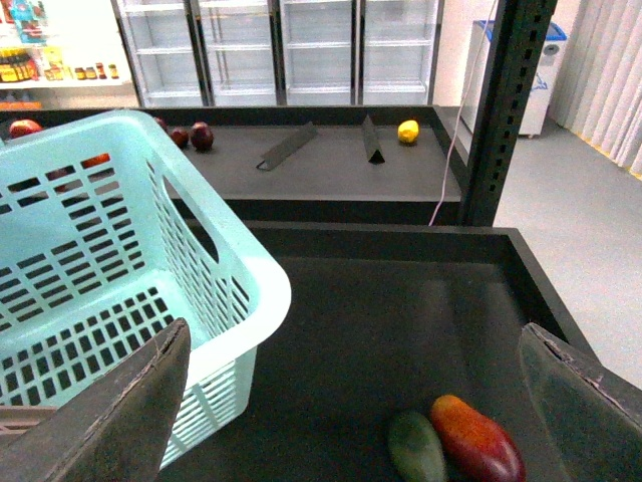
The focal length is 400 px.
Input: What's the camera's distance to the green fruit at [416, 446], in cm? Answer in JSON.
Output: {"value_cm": 43.4}
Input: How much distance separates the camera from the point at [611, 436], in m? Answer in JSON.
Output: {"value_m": 0.072}
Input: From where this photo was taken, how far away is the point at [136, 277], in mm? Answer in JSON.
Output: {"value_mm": 461}
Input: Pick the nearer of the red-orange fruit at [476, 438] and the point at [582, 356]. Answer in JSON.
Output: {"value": "point at [582, 356]"}
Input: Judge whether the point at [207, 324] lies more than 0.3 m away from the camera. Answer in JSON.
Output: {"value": true}
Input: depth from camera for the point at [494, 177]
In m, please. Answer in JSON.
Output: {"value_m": 0.723}
